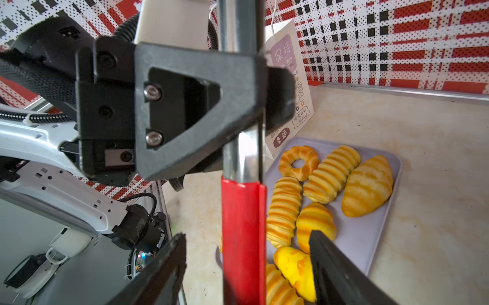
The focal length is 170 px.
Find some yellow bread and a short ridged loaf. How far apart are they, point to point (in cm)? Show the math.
Yellow bread: pixel (369, 184), depth ~ 30.6 cm
Short ridged loaf: pixel (328, 178), depth ~ 35.6 cm
Gap in the image plane ~ 5.0 cm
Depth gap = 35.6 - 30.6 = 5.0 cm
Distance = sqrt(gap in the image plane**2 + depth gap**2) = sqrt(5.0**2 + 5.0**2) = 7.1 cm
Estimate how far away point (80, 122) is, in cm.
8.4
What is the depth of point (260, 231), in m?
0.062
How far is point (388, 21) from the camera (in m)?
0.433
